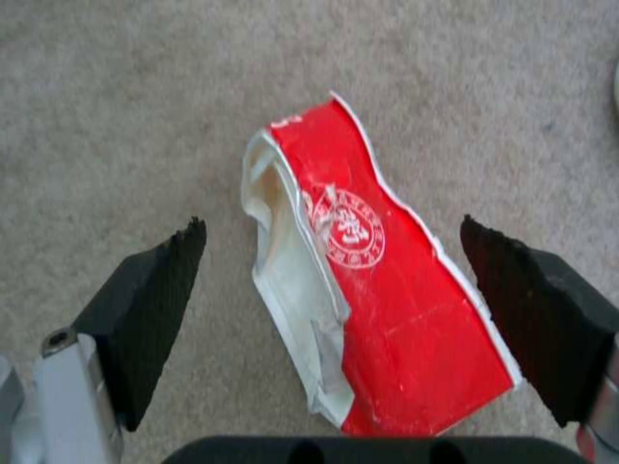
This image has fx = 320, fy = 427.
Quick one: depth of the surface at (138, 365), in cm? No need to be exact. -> 8
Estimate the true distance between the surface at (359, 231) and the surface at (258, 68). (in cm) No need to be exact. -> 15
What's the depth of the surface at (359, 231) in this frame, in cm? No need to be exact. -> 16
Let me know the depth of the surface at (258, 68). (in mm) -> 247
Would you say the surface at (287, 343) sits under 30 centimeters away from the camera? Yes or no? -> yes
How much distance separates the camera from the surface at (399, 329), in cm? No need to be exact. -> 14
